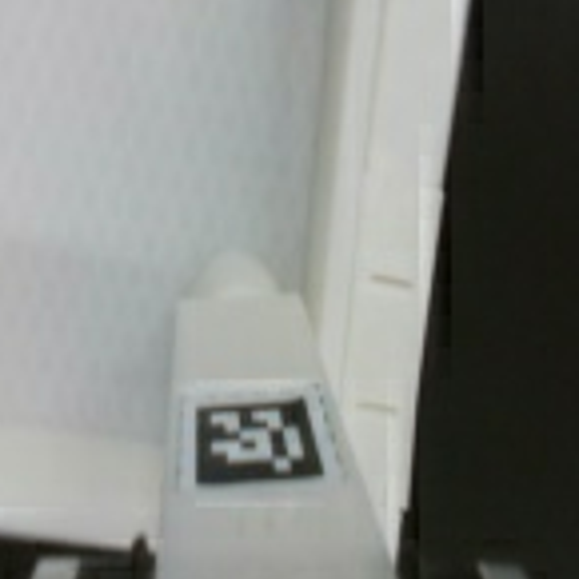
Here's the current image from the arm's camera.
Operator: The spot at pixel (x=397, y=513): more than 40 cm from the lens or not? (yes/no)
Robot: No
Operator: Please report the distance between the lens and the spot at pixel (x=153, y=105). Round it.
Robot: 18 cm, roughly.
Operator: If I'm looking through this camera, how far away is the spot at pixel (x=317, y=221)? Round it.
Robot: About 18 cm.
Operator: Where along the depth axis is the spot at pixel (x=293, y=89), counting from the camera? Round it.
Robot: 18 cm.
